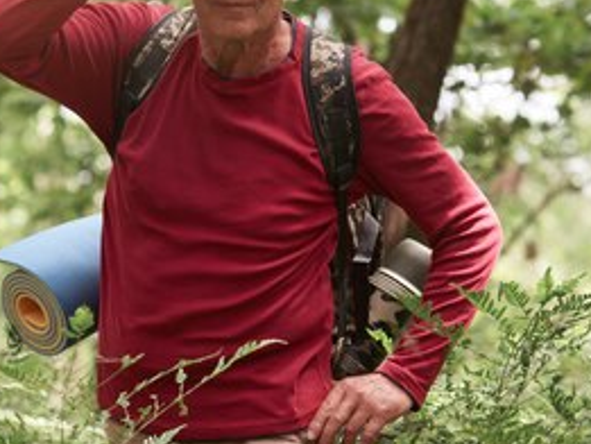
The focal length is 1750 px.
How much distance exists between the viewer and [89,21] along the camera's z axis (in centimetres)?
454

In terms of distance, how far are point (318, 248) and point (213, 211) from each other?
293 millimetres

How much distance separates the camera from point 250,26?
4.26 meters

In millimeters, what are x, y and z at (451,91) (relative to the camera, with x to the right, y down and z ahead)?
(925, -775, 10574)

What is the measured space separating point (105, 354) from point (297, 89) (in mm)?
848

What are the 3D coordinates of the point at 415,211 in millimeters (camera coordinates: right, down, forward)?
(297, -25, 4411)

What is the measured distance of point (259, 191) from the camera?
4.29 meters

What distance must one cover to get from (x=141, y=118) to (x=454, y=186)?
803 millimetres

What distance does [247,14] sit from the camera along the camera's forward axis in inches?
168

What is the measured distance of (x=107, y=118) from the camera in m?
4.58

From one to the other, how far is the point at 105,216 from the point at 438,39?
2.86 meters

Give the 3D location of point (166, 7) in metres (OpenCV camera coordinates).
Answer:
(-0.35, -0.58, 4.73)

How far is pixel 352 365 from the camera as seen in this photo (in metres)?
4.52

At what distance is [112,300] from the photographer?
450 centimetres

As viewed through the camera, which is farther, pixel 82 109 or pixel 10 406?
pixel 10 406

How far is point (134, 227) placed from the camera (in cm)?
439

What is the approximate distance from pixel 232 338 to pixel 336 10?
6.52 metres

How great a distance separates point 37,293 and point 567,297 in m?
1.42

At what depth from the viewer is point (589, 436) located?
4.52 metres

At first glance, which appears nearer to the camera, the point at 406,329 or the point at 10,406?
the point at 406,329
